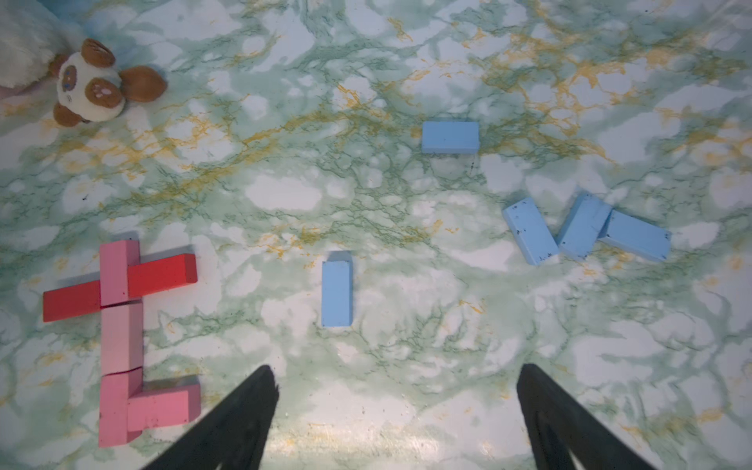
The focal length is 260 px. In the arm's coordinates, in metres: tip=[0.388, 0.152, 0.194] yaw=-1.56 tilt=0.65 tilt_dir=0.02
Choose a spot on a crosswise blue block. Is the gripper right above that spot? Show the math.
Crosswise blue block: pixel (335, 270)
Where the gripper would land: (392, 318)
Gap right in the picture ≈ -0.059 m
Gap up in the picture ≈ 0.045 m
Picture right, in the arm's axes = (cos(yaw), sin(yaw)) = (cos(-1.56), sin(-1.56)) = (0.011, -1.000)
Picture up, in the arm's axes = (-sin(yaw), cos(yaw)) = (1.000, 0.011)
Move = gap right × picture right + gap up × picture up = -0.059 × (0.011, -1.000) + 0.045 × (1.000, 0.011) = (0.044, 0.059) m
Goal = tip + move = (0.388, 0.152) + (0.044, 0.059) = (0.432, 0.211) m
Distance to move = √(0.044² + 0.059²) = 0.074 m
Lined up (within 0.02 m)? 0.074 ≥ 0.02, so no
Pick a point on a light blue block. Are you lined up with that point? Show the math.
Light blue block: pixel (628, 234)
Where the gripper would land: (392, 318)
Gap right in the picture ≈ 0.238 m
Gap up in the picture ≈ 0.081 m
Picture right, in the arm's axes = (cos(yaw), sin(yaw)) = (cos(-1.56), sin(-1.56)) = (0.011, -1.000)
Picture up, in the arm's axes = (-sin(yaw), cos(yaw)) = (1.000, 0.011)
Move = gap right × picture right + gap up × picture up = 0.238 × (0.011, -1.000) + 0.081 × (1.000, 0.011) = (0.084, -0.237) m
Goal = tip + move = (0.388, 0.152) + (0.084, -0.237) = (0.472, -0.085) m
Distance to move = √(0.084² + (-0.237)²) = 0.251 m
Lined up (within 0.02 m)? 0.251 ≥ 0.02, so no
